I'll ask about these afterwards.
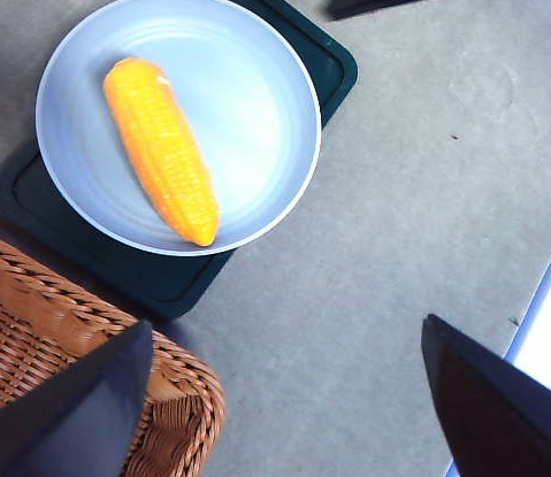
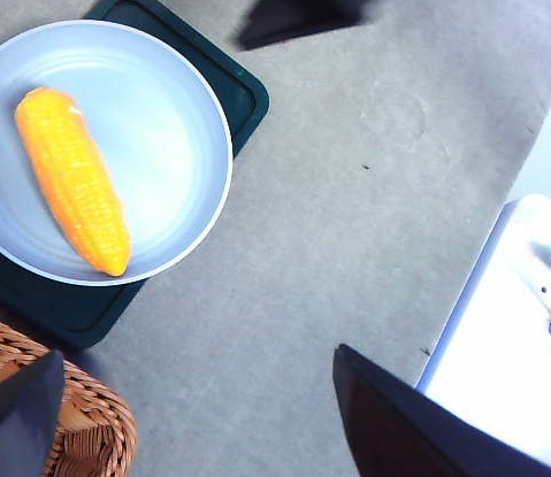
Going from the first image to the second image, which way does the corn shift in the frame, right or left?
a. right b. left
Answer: b
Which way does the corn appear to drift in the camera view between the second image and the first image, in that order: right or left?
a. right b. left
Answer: a
